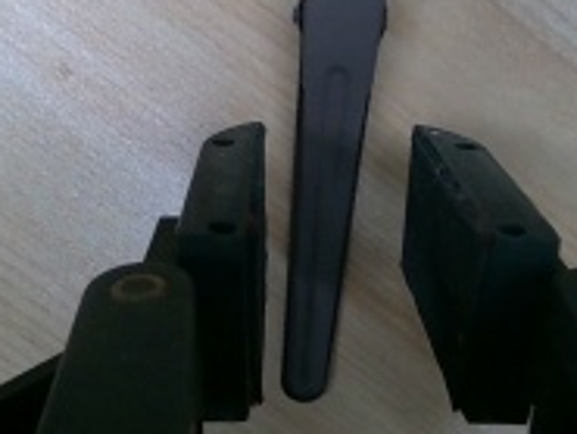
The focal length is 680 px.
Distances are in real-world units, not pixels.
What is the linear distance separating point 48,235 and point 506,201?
0.080 m

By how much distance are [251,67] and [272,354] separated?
0.051 meters

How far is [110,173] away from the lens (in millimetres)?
117

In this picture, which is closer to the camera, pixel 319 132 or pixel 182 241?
pixel 182 241

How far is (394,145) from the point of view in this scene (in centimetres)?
11.3

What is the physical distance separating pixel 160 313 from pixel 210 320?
11 millimetres

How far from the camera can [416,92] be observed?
0.110m

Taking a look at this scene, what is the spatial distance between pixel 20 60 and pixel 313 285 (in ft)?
0.205

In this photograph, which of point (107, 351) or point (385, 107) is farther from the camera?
point (385, 107)

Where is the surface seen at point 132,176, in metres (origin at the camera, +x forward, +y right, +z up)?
(0.117, -0.027, 0.007)

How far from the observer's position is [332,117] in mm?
98

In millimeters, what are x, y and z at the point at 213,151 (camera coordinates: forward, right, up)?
(89, -10, 9)

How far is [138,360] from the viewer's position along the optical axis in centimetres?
6.1

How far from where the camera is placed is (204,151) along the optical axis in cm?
8.9

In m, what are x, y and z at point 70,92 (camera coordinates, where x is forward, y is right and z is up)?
(0.113, -0.037, 0.021)

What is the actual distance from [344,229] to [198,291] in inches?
1.68

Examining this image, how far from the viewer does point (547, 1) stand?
0.105 meters

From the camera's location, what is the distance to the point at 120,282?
0.233 ft

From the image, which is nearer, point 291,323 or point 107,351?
point 107,351

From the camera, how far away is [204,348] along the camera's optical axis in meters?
0.078
